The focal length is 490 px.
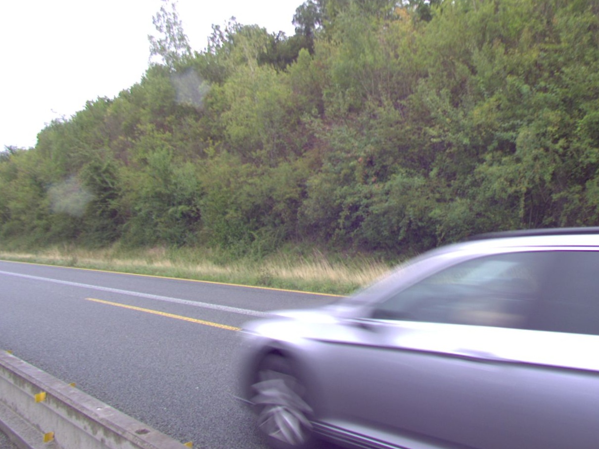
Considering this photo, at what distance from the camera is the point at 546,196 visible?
38.2 feet

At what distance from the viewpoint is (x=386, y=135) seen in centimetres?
1552

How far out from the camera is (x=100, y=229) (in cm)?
3091

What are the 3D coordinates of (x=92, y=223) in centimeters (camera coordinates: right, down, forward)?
(-1233, -3, 3139)

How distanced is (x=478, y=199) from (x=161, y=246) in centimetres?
1680

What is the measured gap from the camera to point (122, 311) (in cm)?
1024

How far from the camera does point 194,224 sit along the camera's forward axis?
25.6m

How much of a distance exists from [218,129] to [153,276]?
13444 mm

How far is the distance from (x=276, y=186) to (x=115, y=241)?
15.8 m

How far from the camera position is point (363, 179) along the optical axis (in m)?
16.4

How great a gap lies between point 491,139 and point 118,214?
76.9 ft

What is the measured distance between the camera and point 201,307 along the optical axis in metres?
10.3

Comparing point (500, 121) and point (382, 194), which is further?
point (382, 194)

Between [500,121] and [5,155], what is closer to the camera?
[500,121]

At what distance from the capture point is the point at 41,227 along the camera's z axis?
124 feet

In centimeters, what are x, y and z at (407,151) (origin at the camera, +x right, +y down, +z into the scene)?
(400, -263, 1781)

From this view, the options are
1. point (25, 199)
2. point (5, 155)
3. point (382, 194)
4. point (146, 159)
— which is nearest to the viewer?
point (382, 194)

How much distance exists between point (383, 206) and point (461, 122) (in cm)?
311

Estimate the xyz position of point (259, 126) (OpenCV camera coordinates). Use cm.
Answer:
(-187, -461, 2440)

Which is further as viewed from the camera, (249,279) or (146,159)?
(146,159)

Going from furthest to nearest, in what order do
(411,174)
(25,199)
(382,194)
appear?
(25,199) → (411,174) → (382,194)

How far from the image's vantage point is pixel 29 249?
3908 cm

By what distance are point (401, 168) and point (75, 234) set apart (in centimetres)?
2640
